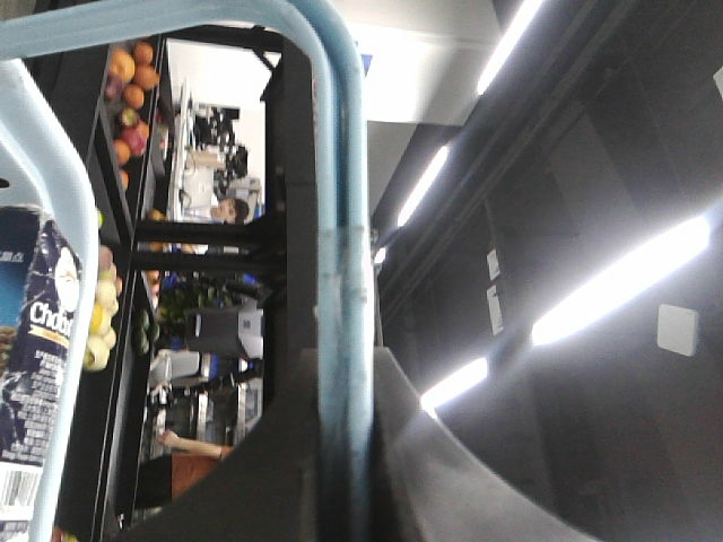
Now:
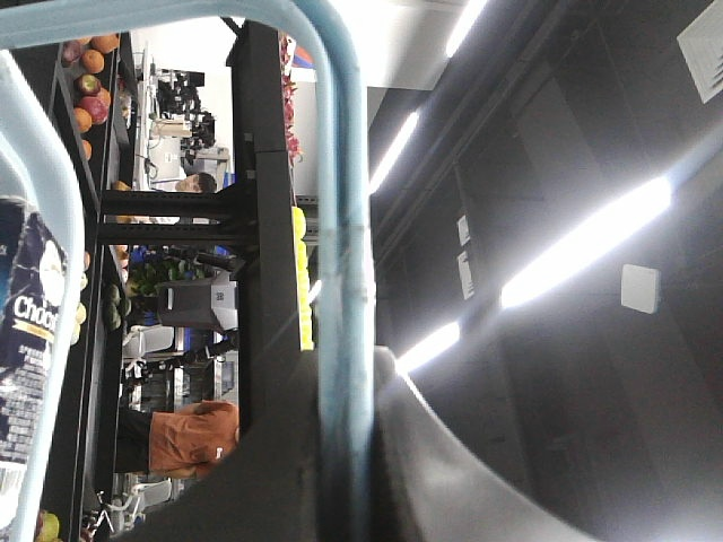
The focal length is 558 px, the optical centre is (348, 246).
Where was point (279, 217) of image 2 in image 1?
[306, 247]
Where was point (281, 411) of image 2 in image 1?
on the gripper
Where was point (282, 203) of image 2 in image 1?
[310, 234]
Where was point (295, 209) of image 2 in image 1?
hidden
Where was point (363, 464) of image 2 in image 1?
on the gripper
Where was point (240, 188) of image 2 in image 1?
[269, 218]
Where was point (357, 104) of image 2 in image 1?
moved
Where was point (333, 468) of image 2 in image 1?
on the gripper
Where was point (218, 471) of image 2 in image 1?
on the gripper
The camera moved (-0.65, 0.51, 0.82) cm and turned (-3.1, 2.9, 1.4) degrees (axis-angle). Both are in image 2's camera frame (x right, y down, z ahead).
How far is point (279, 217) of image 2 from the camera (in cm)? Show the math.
Match in image 1: (306, 247)
Lens distortion: small
Corrected for the turn = (306, 247) rotated by (3.1, -2.9, -1.4) degrees = (277, 218)
Disparity in x = 277 − 279 = -2 px, too small to triangulate
Depth ≈ 165.8 cm
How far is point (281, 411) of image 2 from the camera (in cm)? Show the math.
Match in image 1: it moves with the camera, so can't triangulate
Depth ≈ 8.9 cm
